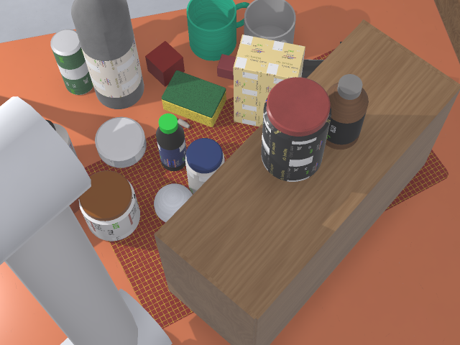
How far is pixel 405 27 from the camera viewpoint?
4.917ft

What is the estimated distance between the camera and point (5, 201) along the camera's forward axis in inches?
26.67

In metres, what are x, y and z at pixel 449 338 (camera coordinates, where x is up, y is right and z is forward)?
(-0.259, 0.341, 1.248)

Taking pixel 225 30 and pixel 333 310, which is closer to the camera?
pixel 333 310

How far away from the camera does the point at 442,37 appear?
1488mm

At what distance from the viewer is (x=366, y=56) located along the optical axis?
117.2 centimetres

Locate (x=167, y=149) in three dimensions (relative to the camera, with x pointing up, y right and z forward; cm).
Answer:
(3.8, -10.2, 130.2)

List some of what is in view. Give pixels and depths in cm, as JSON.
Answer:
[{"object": "can", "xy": [71, 62], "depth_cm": 134.4}, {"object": "block", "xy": [226, 67], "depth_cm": 142.9}]

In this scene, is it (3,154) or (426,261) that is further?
(426,261)

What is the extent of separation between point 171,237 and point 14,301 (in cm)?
37.1

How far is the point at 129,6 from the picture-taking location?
1836mm

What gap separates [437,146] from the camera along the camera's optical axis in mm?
1392

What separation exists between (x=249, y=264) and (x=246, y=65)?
0.36 metres

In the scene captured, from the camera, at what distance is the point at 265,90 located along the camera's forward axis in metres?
1.30

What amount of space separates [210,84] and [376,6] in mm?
368

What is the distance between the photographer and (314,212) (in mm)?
1068

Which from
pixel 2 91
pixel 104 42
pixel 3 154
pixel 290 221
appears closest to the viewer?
pixel 3 154

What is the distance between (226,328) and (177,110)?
1.368ft
